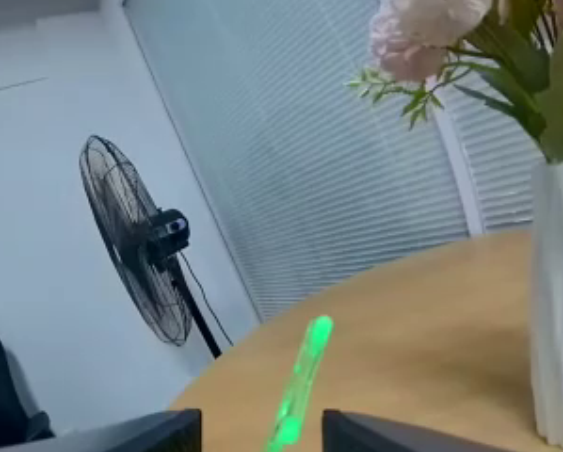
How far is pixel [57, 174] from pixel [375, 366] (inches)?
63.8 inches.
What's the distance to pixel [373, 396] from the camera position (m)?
0.285 metres.
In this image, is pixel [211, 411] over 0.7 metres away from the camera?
No.
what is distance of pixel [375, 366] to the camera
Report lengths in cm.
34.0 centimetres.
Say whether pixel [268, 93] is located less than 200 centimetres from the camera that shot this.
Yes.
